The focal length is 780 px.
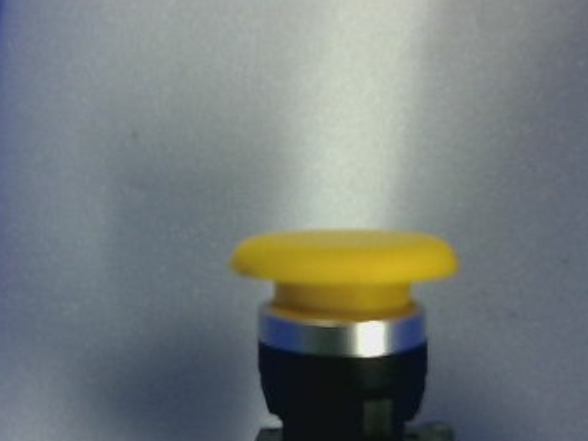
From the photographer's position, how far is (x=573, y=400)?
0.592 ft

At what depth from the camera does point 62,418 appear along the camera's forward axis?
18.0 centimetres

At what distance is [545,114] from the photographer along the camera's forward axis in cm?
18.0

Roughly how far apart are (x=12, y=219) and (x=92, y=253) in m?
0.020

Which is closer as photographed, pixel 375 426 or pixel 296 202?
pixel 375 426

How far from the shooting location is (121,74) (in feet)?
0.586

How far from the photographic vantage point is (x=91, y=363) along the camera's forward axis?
0.180 meters

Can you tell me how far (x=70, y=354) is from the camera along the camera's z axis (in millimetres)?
180

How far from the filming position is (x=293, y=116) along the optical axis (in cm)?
17.9

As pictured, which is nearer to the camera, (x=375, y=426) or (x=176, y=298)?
(x=375, y=426)

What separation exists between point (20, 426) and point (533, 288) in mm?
124

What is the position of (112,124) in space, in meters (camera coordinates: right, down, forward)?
(-0.042, -0.022, 0.179)

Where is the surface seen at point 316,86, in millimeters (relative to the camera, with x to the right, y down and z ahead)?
(5, -31, 179)

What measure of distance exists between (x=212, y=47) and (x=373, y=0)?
0.038 m

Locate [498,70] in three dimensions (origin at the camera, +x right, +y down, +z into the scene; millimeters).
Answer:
(47, -34, 179)

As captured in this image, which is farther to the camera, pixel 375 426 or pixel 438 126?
pixel 438 126

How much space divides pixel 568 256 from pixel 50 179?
0.121 meters

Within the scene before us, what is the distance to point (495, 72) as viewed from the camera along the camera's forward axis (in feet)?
0.589

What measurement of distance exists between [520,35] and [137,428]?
126 mm

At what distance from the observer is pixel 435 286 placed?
0.180 m
